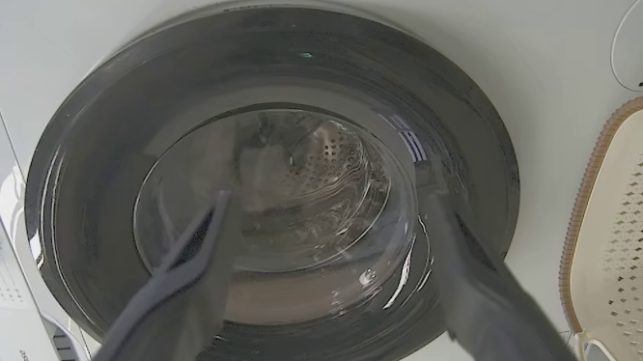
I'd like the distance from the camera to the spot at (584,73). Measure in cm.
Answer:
41.7 cm
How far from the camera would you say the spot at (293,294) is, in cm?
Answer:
52.0 cm
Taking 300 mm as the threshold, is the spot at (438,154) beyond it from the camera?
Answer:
Yes
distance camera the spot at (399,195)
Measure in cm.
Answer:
47.1 cm
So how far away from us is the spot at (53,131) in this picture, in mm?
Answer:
347 mm
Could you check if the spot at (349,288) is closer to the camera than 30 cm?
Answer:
No
